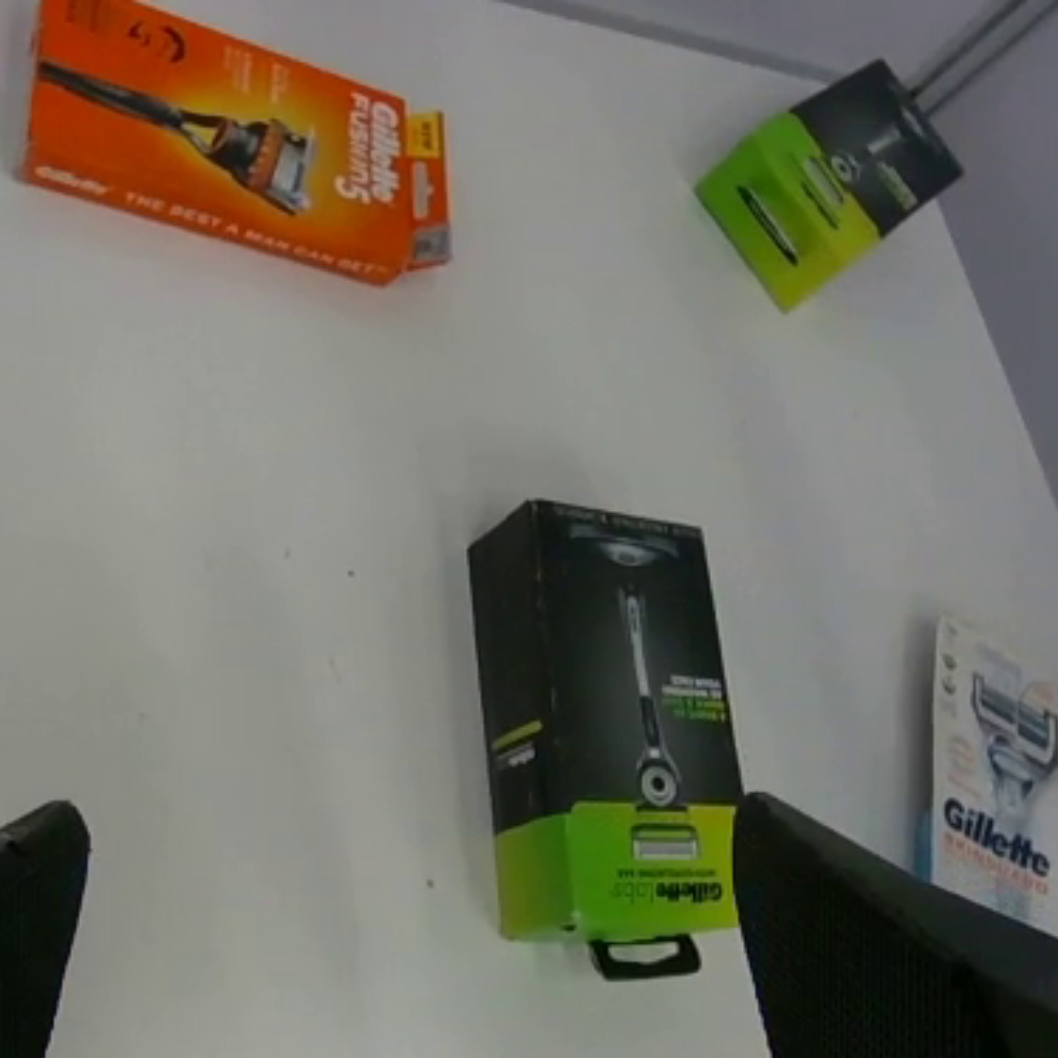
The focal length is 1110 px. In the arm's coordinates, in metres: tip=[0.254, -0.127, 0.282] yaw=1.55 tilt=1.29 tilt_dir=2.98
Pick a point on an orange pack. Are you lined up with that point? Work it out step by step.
Orange pack: pixel (171, 120)
Spot straight below the gripper: (47, 1002)
Error right in the picture ≈ 0.002 m
Error up in the picture ≈ 0.373 m
Picture right, in the arm's axes = (cos(yaw), sin(yaw)) = (cos(1.55), sin(1.55)) = (0.021, 1.000)
Picture up, in the arm's axes = (-sin(yaw), cos(yaw)) = (-1.000, 0.021)
Move = error right × picture right + error up × picture up = 0.002 × (0.021, 1.000) + 0.373 × (-1.000, 0.021) = (-0.373, 0.010) m
Target = tip + move = (0.254, -0.127) + (-0.373, 0.010) = (-0.119, -0.117) m
Length of the move = √((-0.373)² + 0.010²) = 0.373 m
Lined up (within 0.02 m)? 0.373 ≥ 0.02, so no
